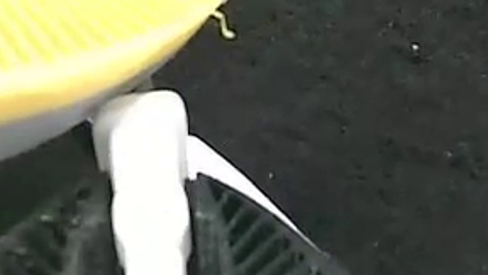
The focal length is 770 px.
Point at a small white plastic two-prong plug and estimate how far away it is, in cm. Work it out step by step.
Location: (141, 128)
Endpoints: (115, 232), (189, 230)
Apparent size = √((189 - 115)² + (232 - 230)²) = 74 px
Real size ≈ 1.1 cm
Distance = focal length × real size / apparent size = 770 × 1.1 / 74 = 11.4 cm
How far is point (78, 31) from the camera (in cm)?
10.3
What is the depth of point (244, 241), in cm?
11.0
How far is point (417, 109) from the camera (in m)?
0.216
